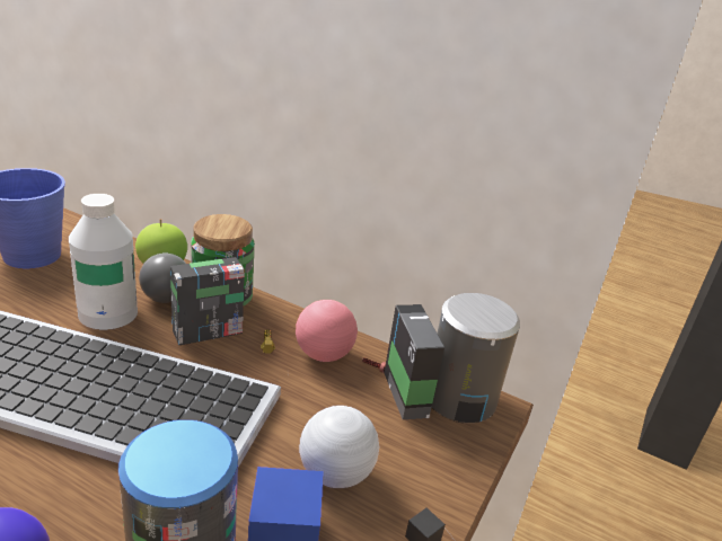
As seen in the photo, which lies farther from the camera: the bottle at (103,266) or the ball at (340,446)? Reply in plain English.
The bottle is the farther one.
How far is the bottle at (103,266) to the cube at (285,505)? No need to be exact. Reply in plain English.
Approximately 33 centimetres.
Estimate the distance from the camera to the cube at (285,505). No need to be exact. Reply in plain English.
Roughly 48 centimetres.
Need depth of the surface at (463,285) from the camera. No need to be exact. Reply in plain English.
Its depth is about 109 centimetres.
The surface at (519,390) — depth? No need to be exact. Reply in plain English.
It's 112 centimetres away.
Tell me the distance from the camera to the surface at (55,503). No need to be exact. Reply in plain English.
The depth is 51 centimetres.
Which is farther from the spot the photo was taken from, the surface at (521,369) or the surface at (193,278)? Reply in plain English.
My answer is the surface at (521,369).
